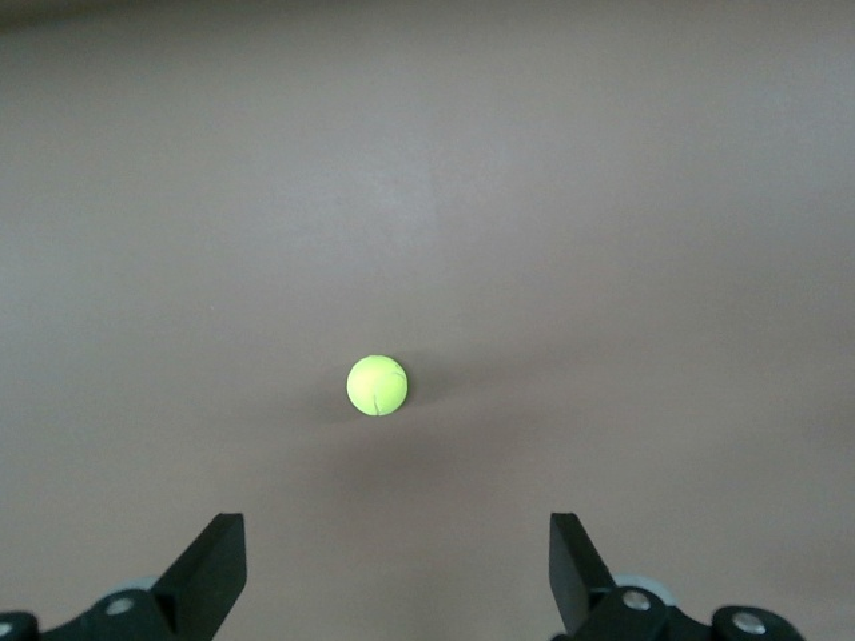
Must the jaws be moved left so they line up with the ball? Yes or no?

Yes.

What distance along the pointing axis separates the jaws from the ball (cm)?

38 cm in the pointing direction.

